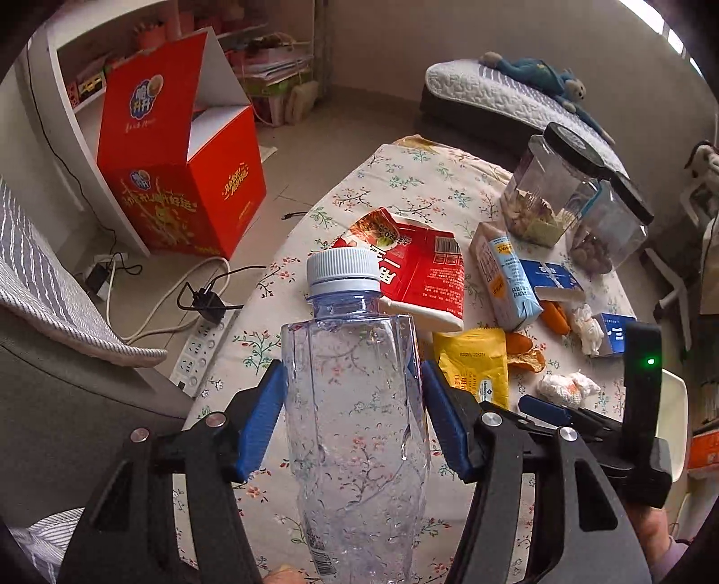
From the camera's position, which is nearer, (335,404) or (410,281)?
(335,404)

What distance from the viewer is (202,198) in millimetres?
444

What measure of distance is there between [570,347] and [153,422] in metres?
0.485

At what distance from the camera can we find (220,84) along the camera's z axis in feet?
1.320

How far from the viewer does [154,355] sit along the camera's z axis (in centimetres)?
21.7

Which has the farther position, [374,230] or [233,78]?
[233,78]

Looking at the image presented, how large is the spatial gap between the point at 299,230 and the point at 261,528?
12.44 inches

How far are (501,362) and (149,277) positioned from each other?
750 millimetres

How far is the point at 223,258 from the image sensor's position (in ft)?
1.961

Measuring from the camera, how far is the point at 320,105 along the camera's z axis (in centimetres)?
105.9

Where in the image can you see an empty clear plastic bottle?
(355, 404)

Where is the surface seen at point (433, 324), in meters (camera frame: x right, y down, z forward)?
(0.069, 0.023, 0.235)

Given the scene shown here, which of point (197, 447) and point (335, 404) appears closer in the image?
point (197, 447)

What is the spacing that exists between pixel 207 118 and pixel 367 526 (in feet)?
2.271

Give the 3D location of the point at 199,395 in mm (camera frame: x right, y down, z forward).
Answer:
(-146, 93, 221)

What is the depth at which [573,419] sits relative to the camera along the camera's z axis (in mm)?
161

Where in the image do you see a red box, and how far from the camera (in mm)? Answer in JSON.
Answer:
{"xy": [180, 171], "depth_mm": 378}

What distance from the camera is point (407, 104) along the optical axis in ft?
3.268

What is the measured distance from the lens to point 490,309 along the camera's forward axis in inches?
11.11
